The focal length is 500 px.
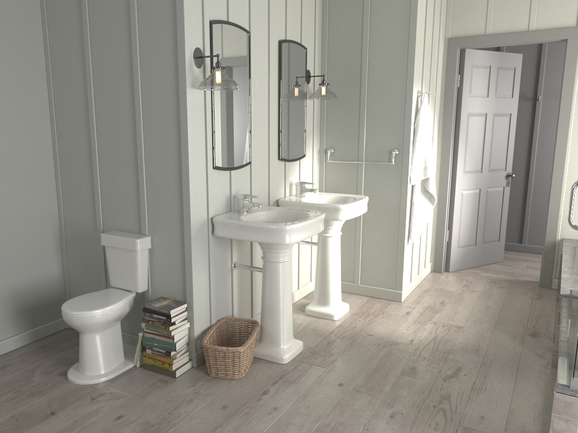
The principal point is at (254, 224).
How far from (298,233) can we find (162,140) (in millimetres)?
943

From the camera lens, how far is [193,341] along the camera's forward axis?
118 inches

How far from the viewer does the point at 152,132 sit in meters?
2.89

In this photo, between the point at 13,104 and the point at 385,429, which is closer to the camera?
the point at 385,429

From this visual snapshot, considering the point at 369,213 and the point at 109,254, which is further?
the point at 369,213

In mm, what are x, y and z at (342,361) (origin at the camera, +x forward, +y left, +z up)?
(3093, -550, -849)

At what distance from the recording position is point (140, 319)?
10.6 ft

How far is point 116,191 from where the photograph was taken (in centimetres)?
314

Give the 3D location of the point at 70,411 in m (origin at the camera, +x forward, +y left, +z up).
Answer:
(2.57, 0.95, -0.96)

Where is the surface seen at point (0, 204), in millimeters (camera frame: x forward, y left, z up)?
(3102, 1578, 121)

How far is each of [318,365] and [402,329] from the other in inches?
33.4

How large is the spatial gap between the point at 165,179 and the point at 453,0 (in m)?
3.26

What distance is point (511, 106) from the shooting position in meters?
4.92

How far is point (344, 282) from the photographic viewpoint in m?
4.34

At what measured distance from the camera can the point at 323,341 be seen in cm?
337

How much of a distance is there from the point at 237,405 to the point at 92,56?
2.21m

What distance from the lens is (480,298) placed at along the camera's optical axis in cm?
418

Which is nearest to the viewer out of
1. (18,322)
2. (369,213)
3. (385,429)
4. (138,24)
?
(385,429)

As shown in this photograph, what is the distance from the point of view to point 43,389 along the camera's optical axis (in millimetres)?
2776

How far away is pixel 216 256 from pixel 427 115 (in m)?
2.08

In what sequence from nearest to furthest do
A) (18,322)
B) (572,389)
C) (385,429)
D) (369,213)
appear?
(572,389), (385,429), (18,322), (369,213)

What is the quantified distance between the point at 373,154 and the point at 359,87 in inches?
21.6

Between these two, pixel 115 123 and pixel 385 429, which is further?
pixel 115 123
